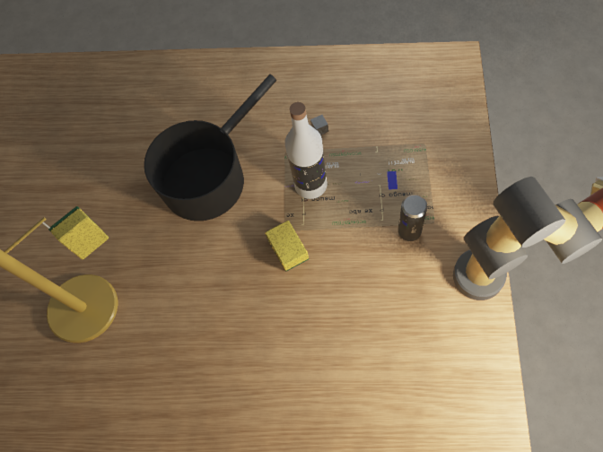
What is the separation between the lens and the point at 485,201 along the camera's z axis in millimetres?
1284

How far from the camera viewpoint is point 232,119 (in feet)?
4.240

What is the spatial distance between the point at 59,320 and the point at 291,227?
528mm

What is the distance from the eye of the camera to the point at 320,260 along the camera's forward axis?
4.154 feet

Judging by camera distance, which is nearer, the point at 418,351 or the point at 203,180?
the point at 418,351

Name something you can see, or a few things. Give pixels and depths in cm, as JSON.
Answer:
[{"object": "bottle", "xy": [305, 154], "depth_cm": 115.4}, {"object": "cube", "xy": [319, 125], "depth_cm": 137.0}, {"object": "can", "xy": [412, 217], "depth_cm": 114.4}, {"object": "sponge", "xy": [78, 232], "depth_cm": 103.5}]

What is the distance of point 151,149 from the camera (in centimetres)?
129.6

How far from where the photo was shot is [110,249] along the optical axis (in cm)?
132.6

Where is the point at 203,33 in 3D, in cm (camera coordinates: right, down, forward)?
(-44.7, -88.0, 265.9)

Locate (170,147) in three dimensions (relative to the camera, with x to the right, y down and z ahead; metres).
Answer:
(-0.304, -0.182, 1.354)

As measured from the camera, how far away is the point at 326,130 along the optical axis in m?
1.389

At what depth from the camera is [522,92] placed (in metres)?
2.372

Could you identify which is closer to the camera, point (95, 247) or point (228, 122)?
point (95, 247)

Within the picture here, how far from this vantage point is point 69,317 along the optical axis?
1.256m

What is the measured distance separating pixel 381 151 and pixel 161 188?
0.525 m

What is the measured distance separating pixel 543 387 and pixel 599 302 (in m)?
0.382

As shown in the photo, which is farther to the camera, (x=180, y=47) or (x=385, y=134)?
(x=180, y=47)

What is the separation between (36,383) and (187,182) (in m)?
0.532
